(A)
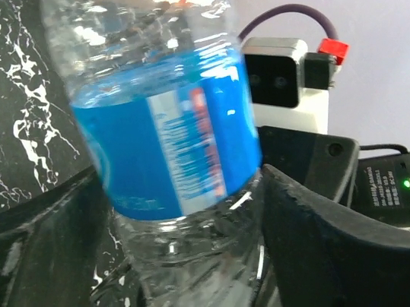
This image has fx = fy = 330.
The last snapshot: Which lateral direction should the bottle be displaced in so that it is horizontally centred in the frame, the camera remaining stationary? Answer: right
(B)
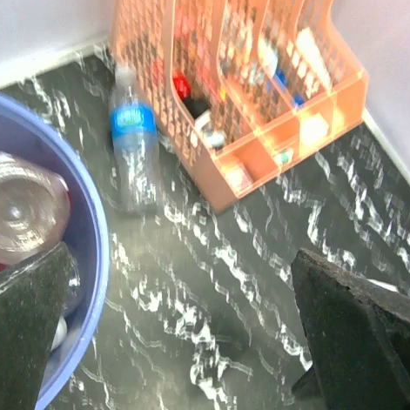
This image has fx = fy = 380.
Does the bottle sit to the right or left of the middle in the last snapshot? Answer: left
